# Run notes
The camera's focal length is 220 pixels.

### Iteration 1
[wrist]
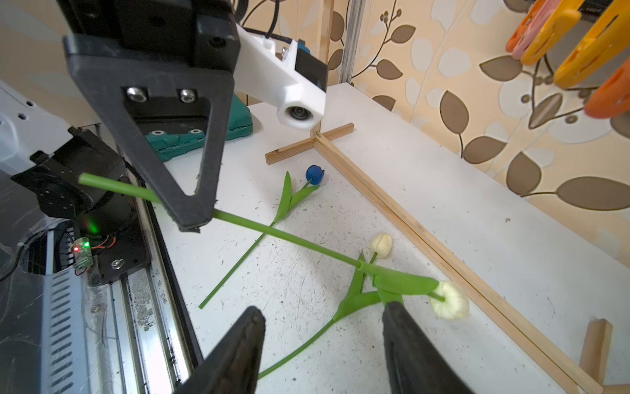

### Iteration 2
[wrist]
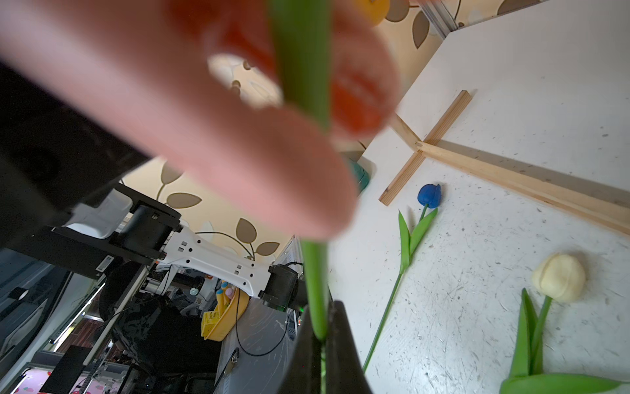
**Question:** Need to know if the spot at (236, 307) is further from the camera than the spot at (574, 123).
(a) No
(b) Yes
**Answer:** (b) Yes

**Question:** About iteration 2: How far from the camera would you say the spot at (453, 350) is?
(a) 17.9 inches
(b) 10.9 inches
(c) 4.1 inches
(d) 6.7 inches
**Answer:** (b) 10.9 inches

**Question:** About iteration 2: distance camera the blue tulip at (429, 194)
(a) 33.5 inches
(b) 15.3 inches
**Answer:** (b) 15.3 inches

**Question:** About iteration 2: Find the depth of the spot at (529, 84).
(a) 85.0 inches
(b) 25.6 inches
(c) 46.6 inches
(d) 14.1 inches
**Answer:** (d) 14.1 inches

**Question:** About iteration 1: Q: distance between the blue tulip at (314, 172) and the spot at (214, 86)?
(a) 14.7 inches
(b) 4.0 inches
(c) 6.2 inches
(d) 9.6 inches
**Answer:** (a) 14.7 inches

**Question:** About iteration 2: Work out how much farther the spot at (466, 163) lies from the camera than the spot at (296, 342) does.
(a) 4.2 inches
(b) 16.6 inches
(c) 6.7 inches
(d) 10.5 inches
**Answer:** (d) 10.5 inches

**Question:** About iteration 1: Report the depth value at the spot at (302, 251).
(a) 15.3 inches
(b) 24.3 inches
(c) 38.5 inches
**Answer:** (a) 15.3 inches

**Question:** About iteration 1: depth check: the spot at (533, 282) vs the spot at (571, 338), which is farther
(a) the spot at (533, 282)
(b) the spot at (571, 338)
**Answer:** (a) the spot at (533, 282)

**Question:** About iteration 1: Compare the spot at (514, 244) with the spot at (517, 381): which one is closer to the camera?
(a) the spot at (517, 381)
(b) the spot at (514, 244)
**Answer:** (a) the spot at (517, 381)

